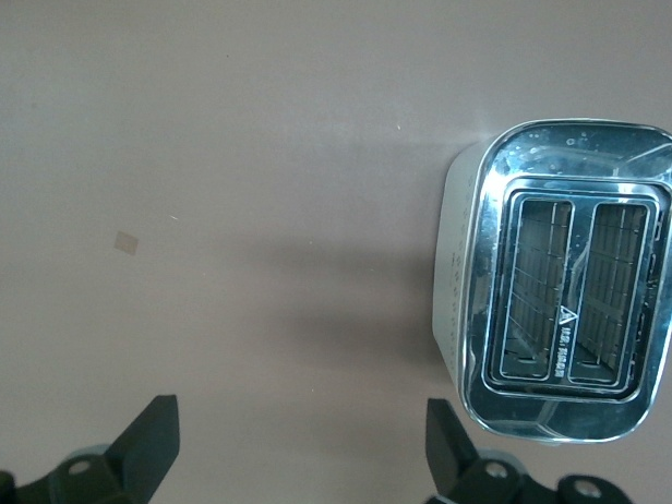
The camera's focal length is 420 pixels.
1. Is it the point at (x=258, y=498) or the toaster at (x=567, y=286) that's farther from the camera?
The point at (x=258, y=498).
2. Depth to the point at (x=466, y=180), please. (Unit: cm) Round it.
35 centimeters.
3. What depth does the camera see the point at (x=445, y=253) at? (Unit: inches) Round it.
17 inches.
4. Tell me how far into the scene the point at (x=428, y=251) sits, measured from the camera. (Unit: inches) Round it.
20 inches.
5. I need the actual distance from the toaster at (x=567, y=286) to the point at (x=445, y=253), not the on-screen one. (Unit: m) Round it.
0.13 meters.
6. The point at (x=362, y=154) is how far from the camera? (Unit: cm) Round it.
49 centimeters.
